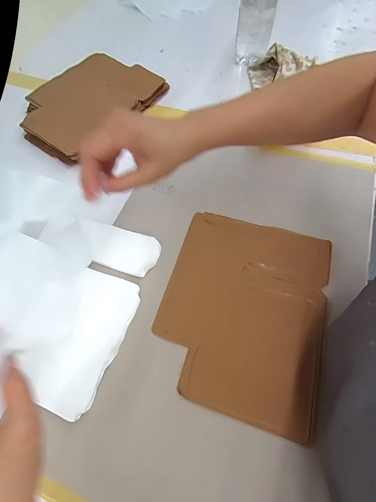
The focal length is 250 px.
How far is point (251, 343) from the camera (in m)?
0.32
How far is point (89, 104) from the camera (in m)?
0.48
